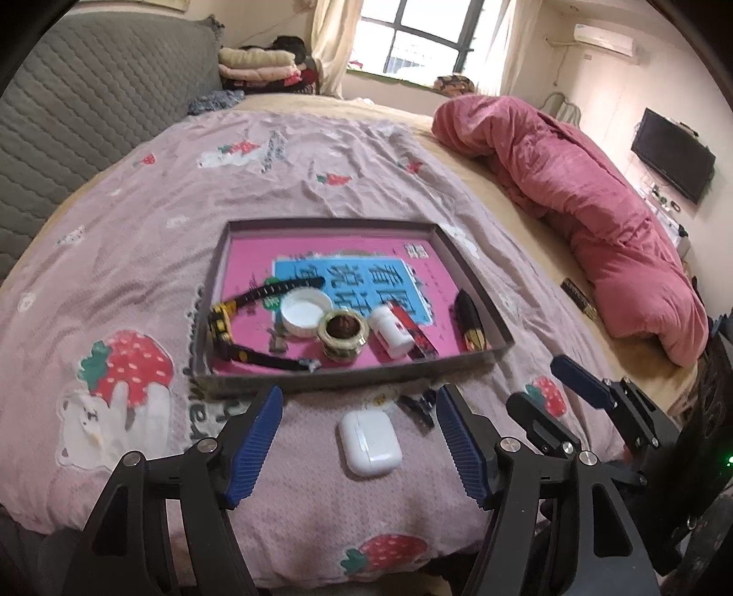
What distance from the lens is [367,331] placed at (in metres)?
0.239

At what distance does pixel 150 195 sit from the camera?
0.377m

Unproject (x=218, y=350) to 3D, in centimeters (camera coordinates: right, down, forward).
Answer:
(-11.9, 3.1, 21.3)

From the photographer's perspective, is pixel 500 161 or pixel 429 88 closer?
pixel 500 161

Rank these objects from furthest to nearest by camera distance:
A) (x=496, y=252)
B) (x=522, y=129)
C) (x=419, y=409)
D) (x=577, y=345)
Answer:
(x=522, y=129) → (x=496, y=252) → (x=577, y=345) → (x=419, y=409)

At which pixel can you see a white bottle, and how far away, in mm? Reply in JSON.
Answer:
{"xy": [390, 330], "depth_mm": 256}

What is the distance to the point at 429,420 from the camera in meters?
0.236

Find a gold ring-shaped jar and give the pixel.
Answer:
[343, 333]

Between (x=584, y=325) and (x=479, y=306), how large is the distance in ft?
0.849

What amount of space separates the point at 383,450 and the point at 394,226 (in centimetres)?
30.5

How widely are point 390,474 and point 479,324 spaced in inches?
6.99

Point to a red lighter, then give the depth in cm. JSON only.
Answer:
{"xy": [414, 330], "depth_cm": 28.1}

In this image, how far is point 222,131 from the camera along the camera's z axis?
0.623 meters

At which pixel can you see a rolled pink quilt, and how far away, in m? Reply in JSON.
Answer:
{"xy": [596, 219], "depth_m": 0.424}

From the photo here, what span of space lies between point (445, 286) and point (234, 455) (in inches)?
12.87

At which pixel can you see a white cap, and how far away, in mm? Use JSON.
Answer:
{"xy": [304, 313], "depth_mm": 270}

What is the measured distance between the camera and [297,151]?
57.7 centimetres

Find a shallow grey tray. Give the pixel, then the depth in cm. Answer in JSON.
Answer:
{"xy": [349, 378], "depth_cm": 22.7}

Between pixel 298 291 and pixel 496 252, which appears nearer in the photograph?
pixel 298 291

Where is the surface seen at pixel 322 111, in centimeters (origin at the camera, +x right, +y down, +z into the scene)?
(-17.9, -92.2, 103.8)

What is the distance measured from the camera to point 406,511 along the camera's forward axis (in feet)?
0.602

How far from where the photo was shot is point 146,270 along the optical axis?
273 mm

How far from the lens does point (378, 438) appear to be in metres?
0.208
